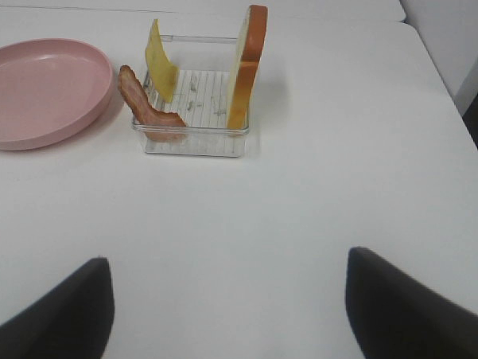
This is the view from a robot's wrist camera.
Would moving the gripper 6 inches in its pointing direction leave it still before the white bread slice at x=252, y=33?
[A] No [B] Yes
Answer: B
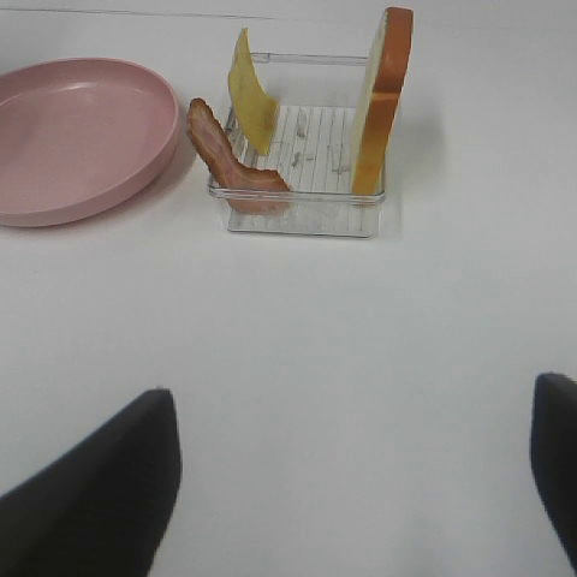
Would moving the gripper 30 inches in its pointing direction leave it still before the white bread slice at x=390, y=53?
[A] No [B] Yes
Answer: A
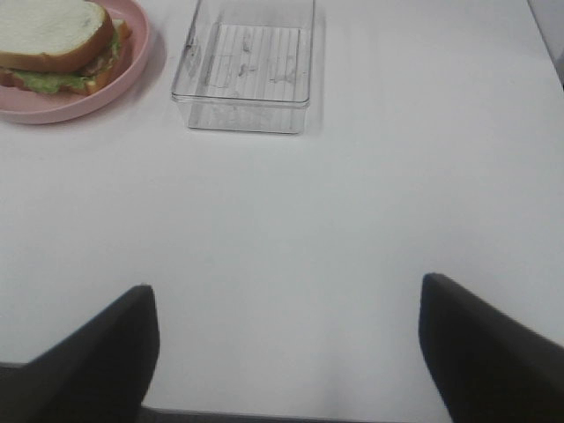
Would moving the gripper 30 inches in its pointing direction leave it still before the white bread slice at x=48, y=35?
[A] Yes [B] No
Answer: B
